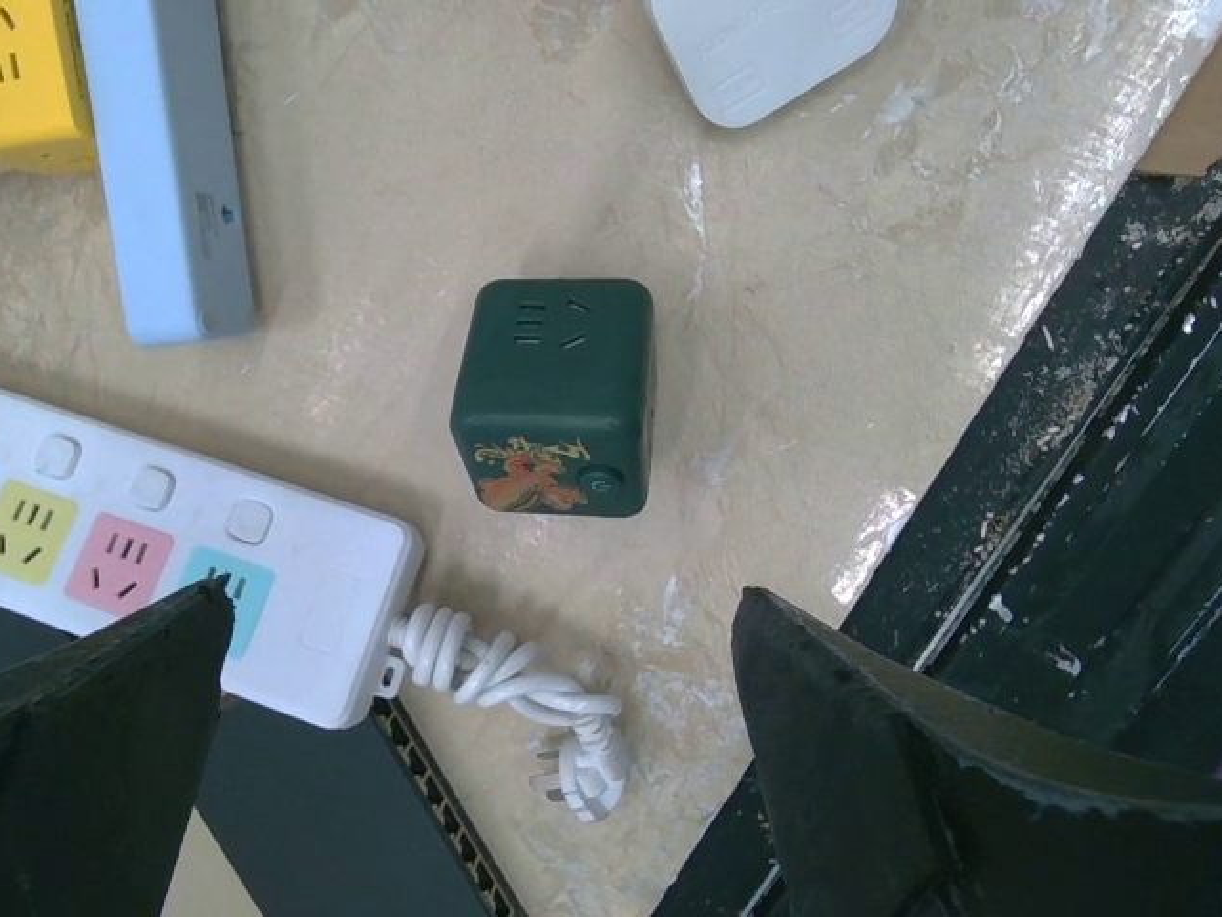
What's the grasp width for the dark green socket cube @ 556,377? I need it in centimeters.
5.6 centimeters.
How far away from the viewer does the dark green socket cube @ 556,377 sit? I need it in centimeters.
23.6 centimeters.
